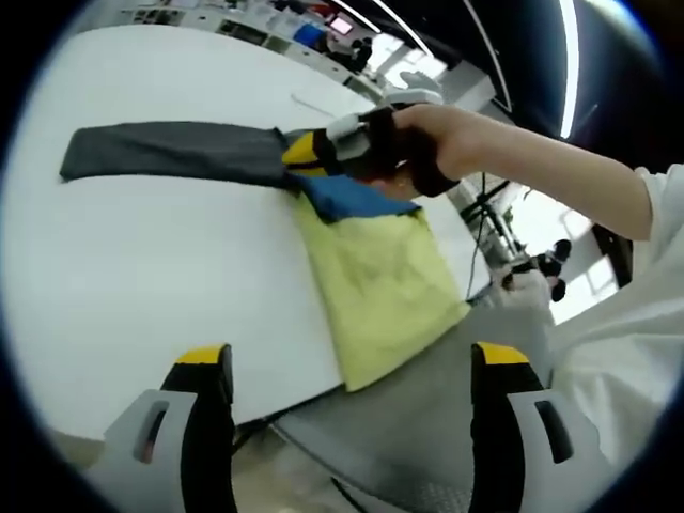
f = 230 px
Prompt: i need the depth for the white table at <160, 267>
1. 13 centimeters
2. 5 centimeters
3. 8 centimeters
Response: 1. 13 centimeters

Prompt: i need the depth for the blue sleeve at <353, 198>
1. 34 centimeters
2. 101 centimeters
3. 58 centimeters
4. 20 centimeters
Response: 1. 34 centimeters

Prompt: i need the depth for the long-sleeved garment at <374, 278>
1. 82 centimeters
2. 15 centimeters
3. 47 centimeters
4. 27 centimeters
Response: 4. 27 centimeters

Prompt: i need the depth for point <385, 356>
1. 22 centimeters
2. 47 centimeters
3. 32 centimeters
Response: 1. 22 centimeters

